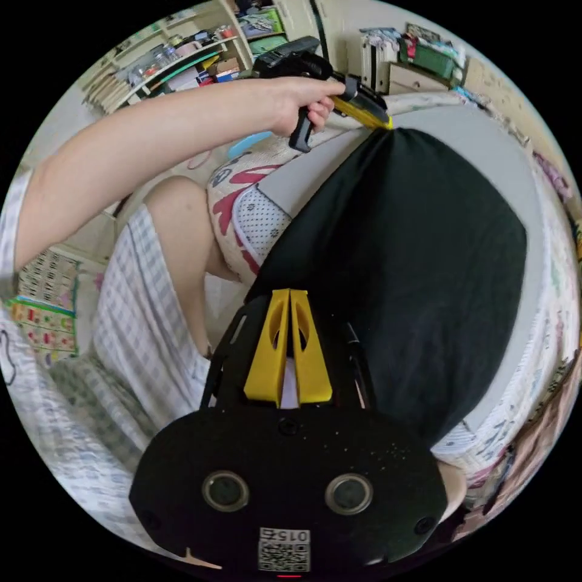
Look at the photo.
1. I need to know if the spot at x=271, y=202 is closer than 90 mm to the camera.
No
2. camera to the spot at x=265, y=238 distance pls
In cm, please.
20.4 cm
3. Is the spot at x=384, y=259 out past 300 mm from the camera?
No
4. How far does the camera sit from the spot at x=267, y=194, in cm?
20.3 cm
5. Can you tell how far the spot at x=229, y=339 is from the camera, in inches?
3.2 in
